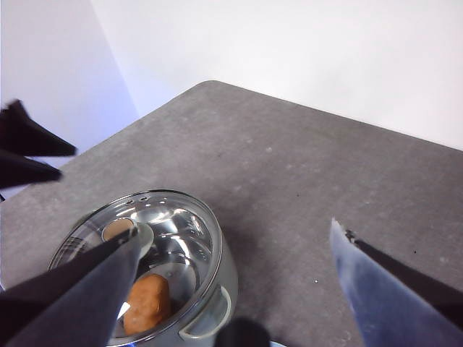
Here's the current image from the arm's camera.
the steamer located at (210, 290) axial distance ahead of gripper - 20.0 centimetres
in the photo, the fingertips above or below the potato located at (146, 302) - Above
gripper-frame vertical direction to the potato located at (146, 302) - Down
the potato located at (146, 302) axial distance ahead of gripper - 21.8 centimetres
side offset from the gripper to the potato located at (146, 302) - Left: 11.6 centimetres
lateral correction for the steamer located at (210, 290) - Left: 3.1 centimetres
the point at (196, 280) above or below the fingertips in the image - Below
